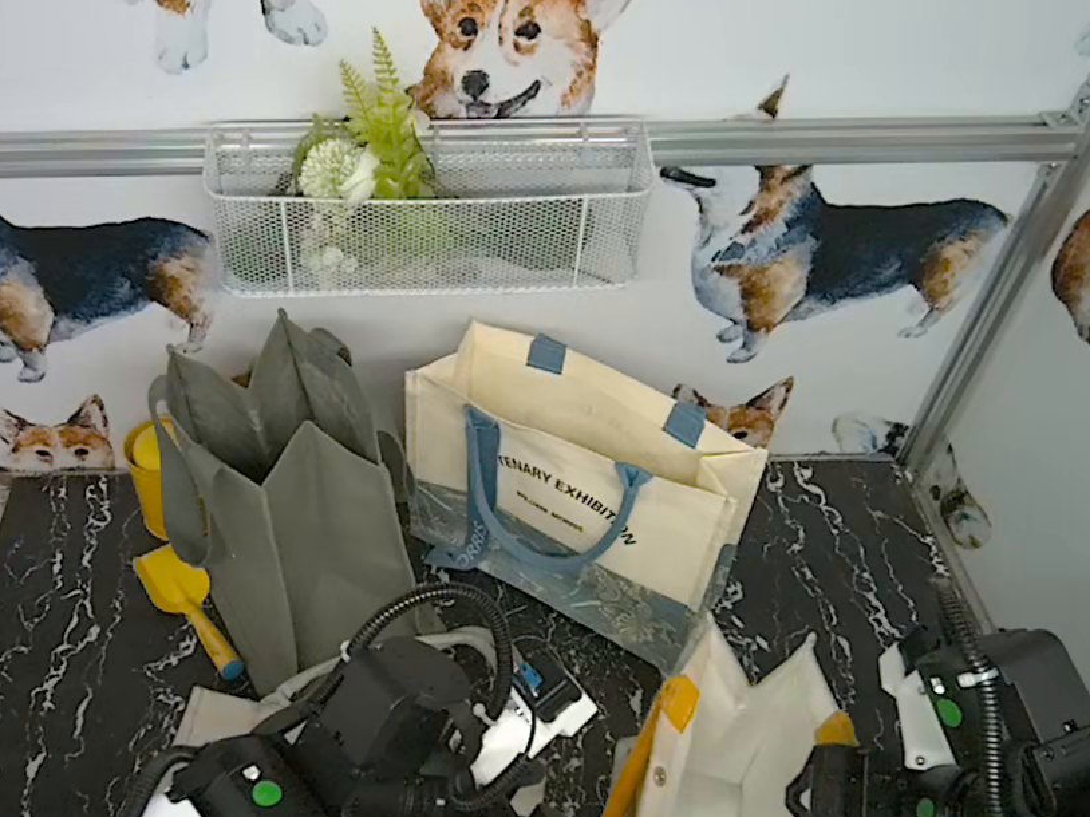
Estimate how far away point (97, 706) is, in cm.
103.3
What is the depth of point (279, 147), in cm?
91.4
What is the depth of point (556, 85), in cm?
92.6
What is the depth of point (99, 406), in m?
1.203
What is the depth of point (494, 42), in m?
0.899
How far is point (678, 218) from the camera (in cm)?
100.6
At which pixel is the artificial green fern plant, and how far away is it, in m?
(375, 150), 0.834 m
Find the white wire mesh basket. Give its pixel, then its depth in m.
(512, 204), 0.860 m
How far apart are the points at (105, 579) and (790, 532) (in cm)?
79.9
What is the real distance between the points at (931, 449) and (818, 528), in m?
0.197
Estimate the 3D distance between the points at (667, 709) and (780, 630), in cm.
38.3
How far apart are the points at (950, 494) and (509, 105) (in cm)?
72.8
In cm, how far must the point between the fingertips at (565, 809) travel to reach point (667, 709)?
12.5
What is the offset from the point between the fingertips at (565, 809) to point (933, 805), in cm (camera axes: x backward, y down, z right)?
13.3, -3.6, 18.8
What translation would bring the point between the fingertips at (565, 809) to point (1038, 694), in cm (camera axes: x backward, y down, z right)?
21.2, -11.0, 19.7
